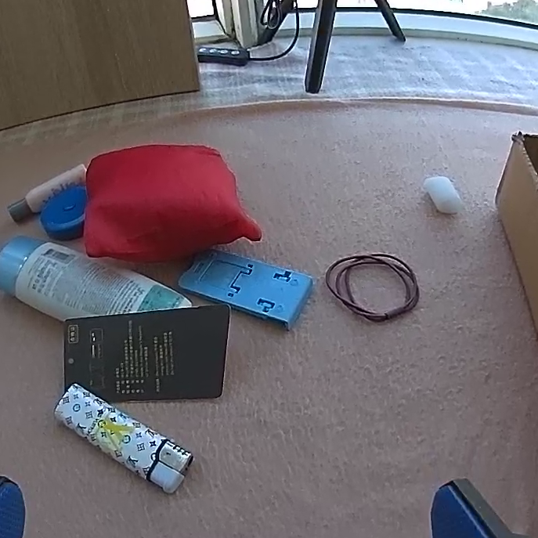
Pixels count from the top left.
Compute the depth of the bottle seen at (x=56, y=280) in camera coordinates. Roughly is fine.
In camera coordinates, the bottle seen at (x=56, y=280) has a depth of 278 mm.
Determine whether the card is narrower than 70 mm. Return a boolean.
True
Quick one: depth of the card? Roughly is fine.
The estimated depth of the card from the camera is 258 mm.
